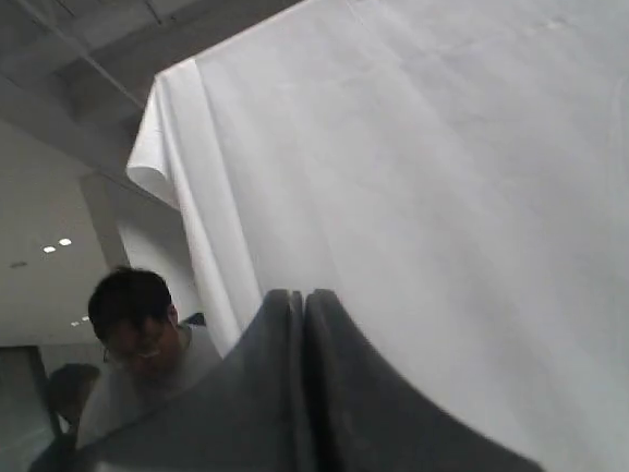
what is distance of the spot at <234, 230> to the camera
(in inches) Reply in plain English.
About 28.4 inches from the camera.

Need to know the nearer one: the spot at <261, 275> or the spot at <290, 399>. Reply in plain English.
It's the spot at <290, 399>.

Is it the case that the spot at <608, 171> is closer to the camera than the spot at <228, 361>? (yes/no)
No

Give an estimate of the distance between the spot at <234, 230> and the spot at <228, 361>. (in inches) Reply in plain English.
I'd say 25.3 inches.

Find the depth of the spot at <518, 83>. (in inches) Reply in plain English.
It's about 29.7 inches away.

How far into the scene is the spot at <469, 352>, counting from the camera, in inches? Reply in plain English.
The camera is 27.3 inches from the spot at <469, 352>.

